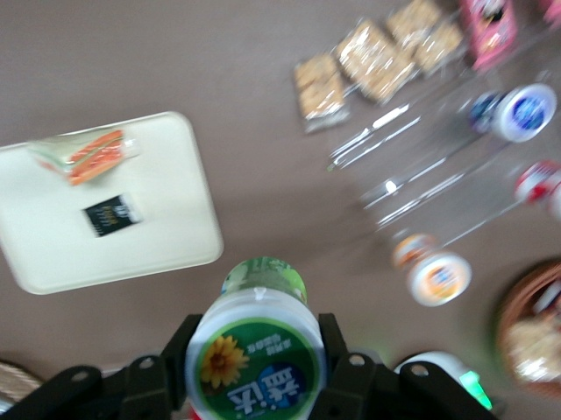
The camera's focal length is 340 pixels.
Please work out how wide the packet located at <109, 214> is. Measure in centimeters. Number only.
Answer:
5.4
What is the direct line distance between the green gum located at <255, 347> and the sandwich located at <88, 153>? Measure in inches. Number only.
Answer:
18.8
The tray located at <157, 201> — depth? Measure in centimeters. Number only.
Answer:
58.0
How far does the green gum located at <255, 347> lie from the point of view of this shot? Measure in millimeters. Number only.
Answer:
120
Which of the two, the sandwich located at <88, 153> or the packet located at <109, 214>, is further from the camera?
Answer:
packet
